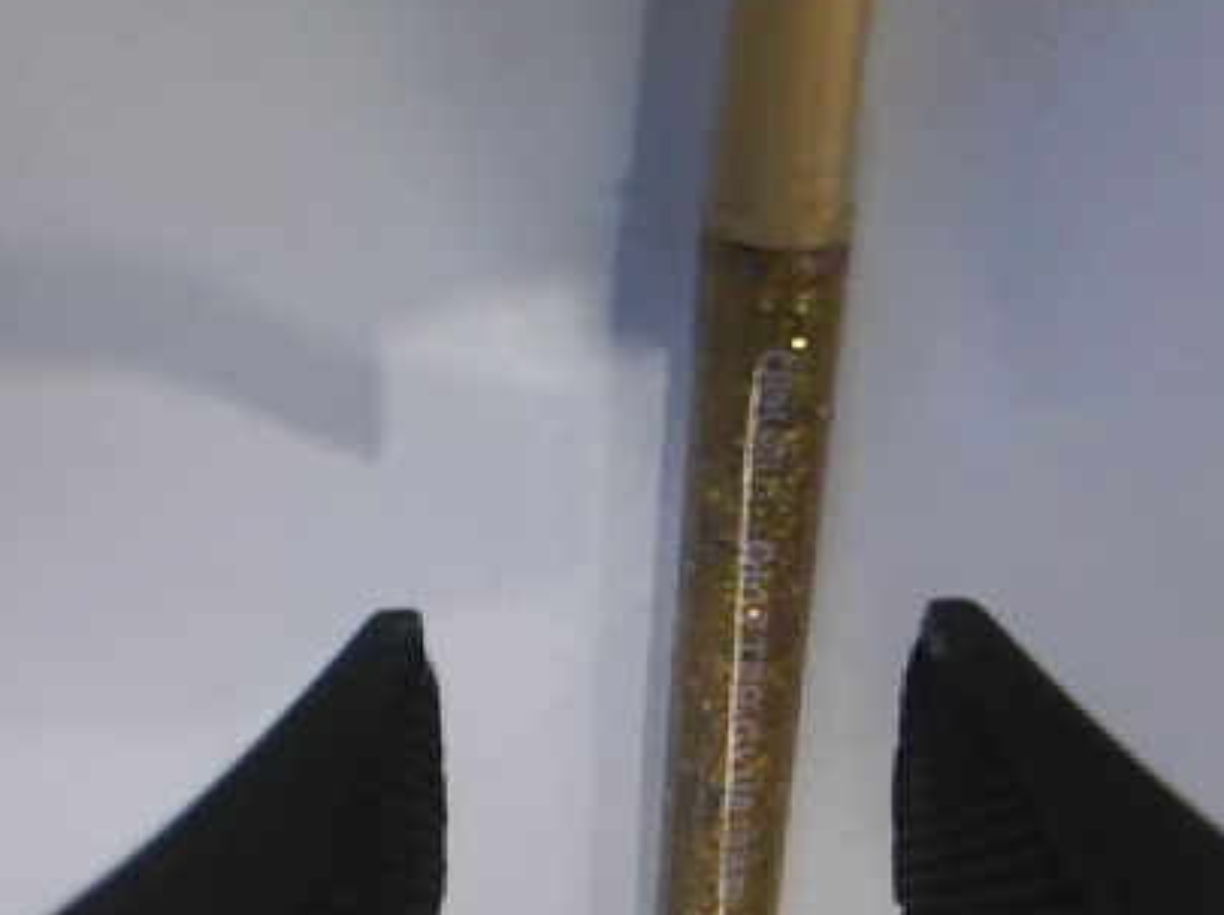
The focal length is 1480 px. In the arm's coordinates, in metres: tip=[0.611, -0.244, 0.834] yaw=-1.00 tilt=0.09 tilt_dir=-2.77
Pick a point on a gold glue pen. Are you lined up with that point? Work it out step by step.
Gold glue pen: at (748, 442)
Spot straight below the gripper: (663, 414)
Error right in the picture ≈ 0.008 m
Error up in the picture ≈ 0.002 m
Picture right, in the arm's axes = (cos(yaw), sin(yaw)) = (cos(-1.00), sin(-1.00)) = (0.540, -0.841)
Picture up, in the arm's axes = (-sin(yaw), cos(yaw)) = (0.841, 0.540)
Move = error right · picture right + error up · picture up = 0.008 · (0.540, -0.841) + 0.002 · (0.841, 0.540) = (0.006, -0.006) m
New position = tip + move = (0.611, -0.244) + (0.006, -0.006) = (0.617, -0.250) m
Distance to move = √(0.006² + (-0.006)²) = 0.008 m
Lined up (within 0.02 m)? 0.008 < 0.02, so yes
